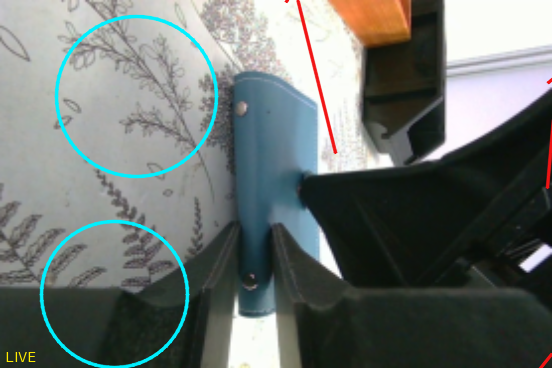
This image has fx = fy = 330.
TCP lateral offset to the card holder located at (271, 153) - 0.8 cm right
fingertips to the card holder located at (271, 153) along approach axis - 2.8 cm
